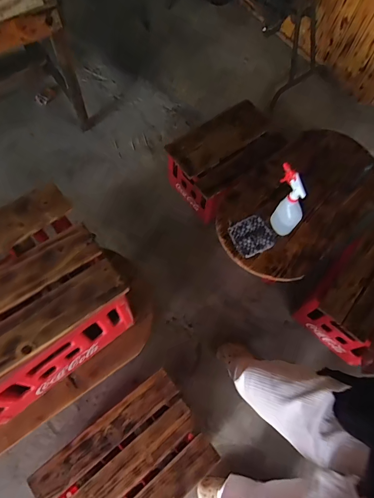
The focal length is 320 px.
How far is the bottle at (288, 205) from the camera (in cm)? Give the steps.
Opposite edges: (297, 171), (281, 236)
Physical size ≈ 20.3 cm
Size in the image = sqrt((297 - 281)^2 + (236 - 171)^2) = 67 px
Depth = focal length * physical size / size in the image = 320 * 20.3 / 67 = 97.0 cm
